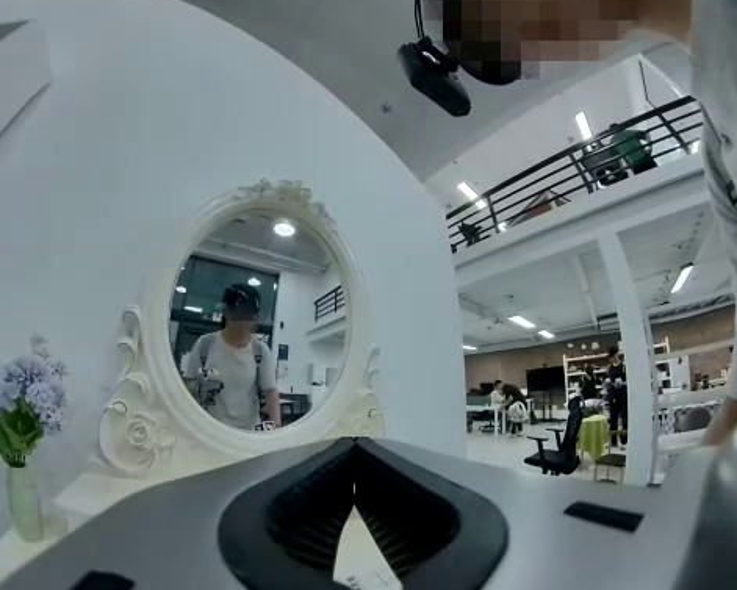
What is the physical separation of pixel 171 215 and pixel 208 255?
13.0cm

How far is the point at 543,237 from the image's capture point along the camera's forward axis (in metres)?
2.99

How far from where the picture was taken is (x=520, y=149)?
327.3 cm

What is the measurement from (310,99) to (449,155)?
348.7cm

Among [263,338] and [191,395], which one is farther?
[263,338]

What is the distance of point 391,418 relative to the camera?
0.64 meters

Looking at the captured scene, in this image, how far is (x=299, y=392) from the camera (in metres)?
0.52

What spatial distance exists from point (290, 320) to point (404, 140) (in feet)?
13.50

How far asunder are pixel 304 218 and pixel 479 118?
398.9 cm

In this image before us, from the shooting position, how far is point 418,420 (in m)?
0.71

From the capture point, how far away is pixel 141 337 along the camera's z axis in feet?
1.07

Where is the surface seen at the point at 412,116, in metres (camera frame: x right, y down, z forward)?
(0.720, -2.822, 3.292)

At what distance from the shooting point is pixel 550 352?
5887 millimetres

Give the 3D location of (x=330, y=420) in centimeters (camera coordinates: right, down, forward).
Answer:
(-8.8, 30.2, 51.5)

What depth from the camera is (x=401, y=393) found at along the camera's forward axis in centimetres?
68.8

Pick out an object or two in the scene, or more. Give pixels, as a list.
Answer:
- mirror (258, 326)

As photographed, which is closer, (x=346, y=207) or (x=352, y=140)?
(x=346, y=207)

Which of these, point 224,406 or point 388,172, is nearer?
point 224,406
